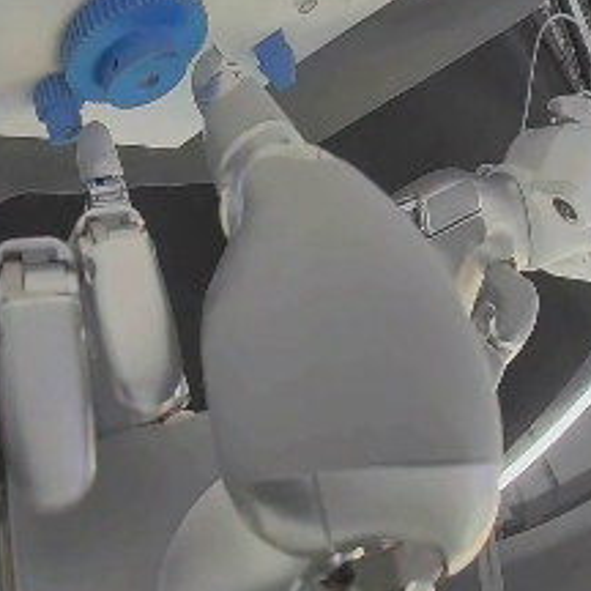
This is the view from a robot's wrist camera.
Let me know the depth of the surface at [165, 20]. 106 mm
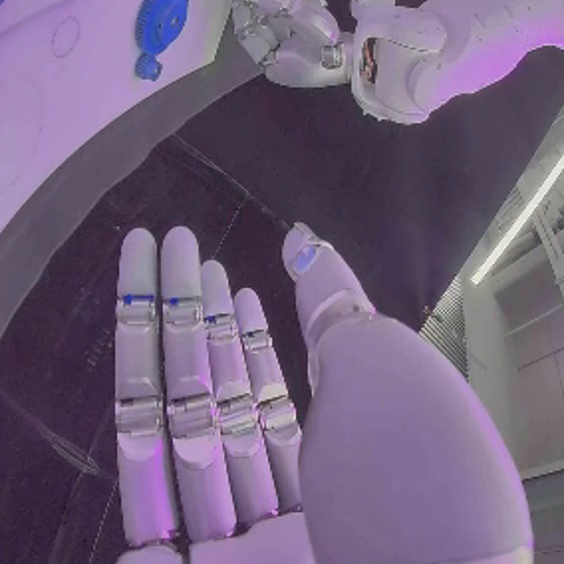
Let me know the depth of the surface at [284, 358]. 830 mm
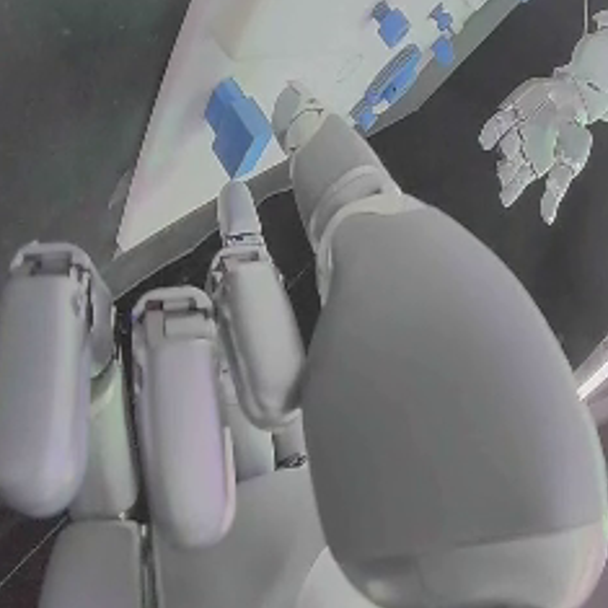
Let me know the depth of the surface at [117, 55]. 77 mm
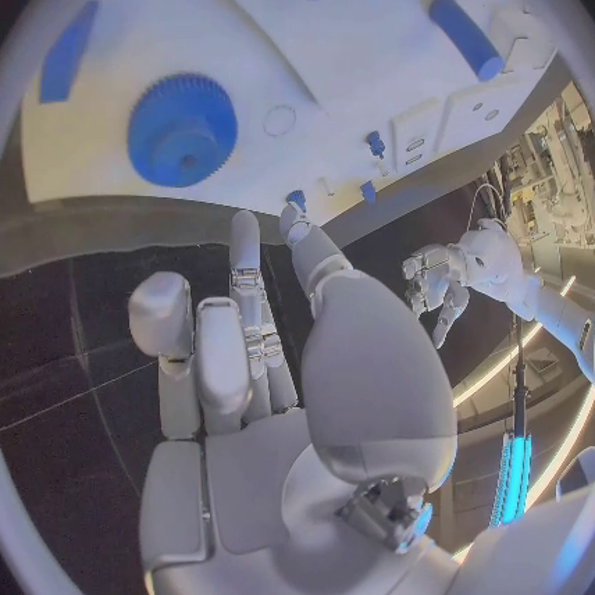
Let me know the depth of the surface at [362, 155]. 175 mm
